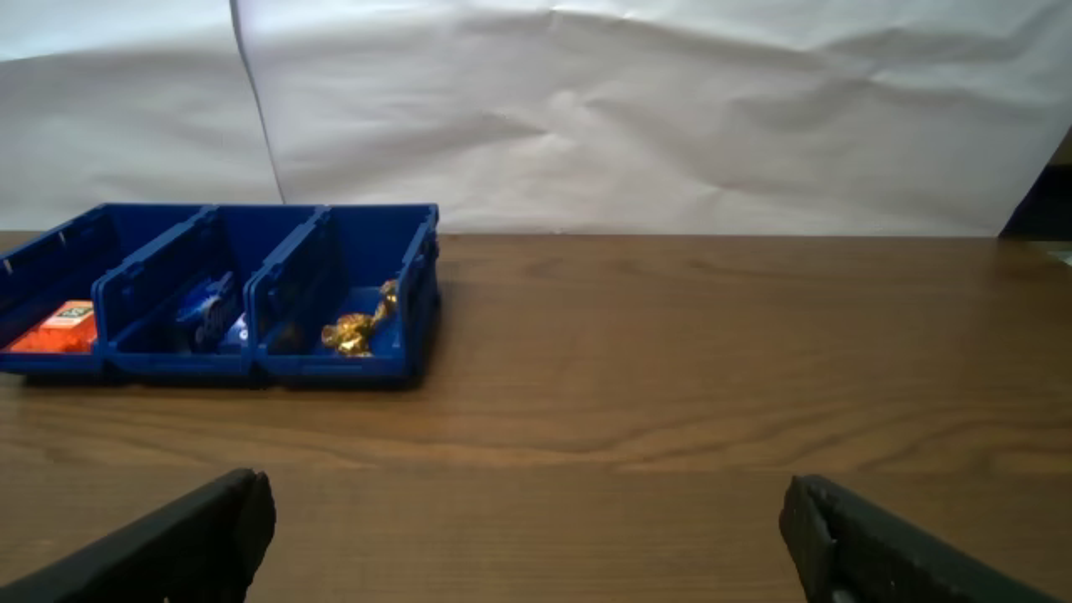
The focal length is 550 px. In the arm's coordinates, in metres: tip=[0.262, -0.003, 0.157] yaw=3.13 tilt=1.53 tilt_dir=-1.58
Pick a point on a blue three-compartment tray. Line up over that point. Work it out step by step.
Blue three-compartment tray: pixel (310, 257)
Going straight down, the gripper lands: below the picture
Offset right in the picture ≈ -0.179 m
Offset up in the picture ≈ 0.309 m
Picture right, in the arm's axes = (cos(yaw), sin(yaw)) = (cos(3.13), sin(3.13)) = (-1.000, 0.012)
Picture up, in the arm's axes = (-sin(yaw), cos(yaw)) = (-0.012, -1.000)
Move = offset right * picture right + offset up * picture up = -0.179 * (-1.000, 0.012) + 0.309 * (-0.012, -1.000) = (0.175, -0.311) m
Target = tip + move = (0.262, -0.003) + (0.175, -0.311) = (0.437, -0.314) m
Distance to move = sqrt(0.175^2 + (-0.311)^2) = 0.357 m
Lined up before moving (within 0.02 m)? 0.357 >= 0.02, so no
